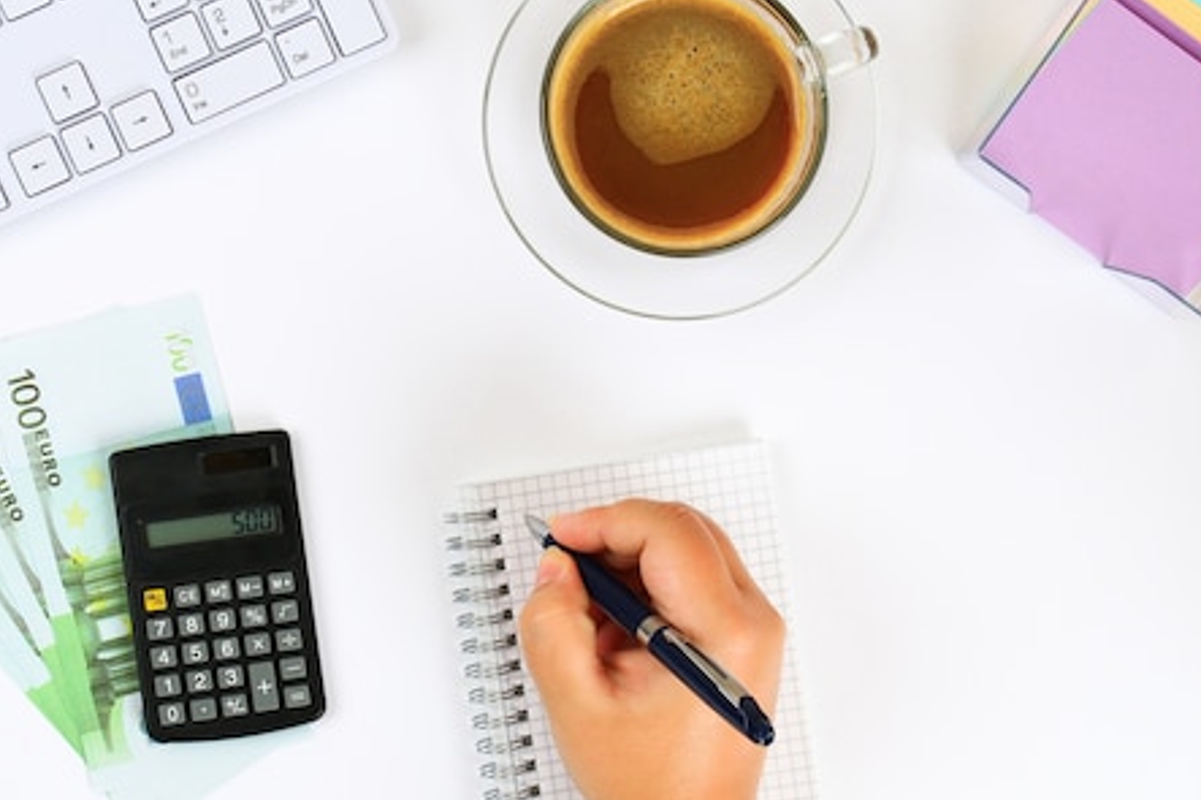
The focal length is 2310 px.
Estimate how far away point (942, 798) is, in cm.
80.5
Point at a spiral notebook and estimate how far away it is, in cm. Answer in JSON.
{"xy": [511, 701], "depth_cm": 80.0}
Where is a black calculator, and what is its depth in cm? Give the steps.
Position in the image: (218, 587)
Endpoints: (196, 440), (239, 736)
Apparent size = √((239 − 196)² + (736 − 440)²) = 299 px
Physical size ≈ 10.3 cm
Distance = focal length × physical size ÷ apparent size = 2310 × 10.3 ÷ 299 = 79.6 cm
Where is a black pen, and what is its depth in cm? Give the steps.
Position in the image: (665, 644)
Endpoints: (527, 516), (771, 738)
Apparent size = √((771 − 527)² + (738 − 516)²) = 330 px
Physical size ≈ 10.3 cm
Distance = focal length × physical size ÷ apparent size = 2310 × 10.3 ÷ 330 = 72.1 cm
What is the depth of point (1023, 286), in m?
0.796
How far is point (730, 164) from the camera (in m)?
0.768
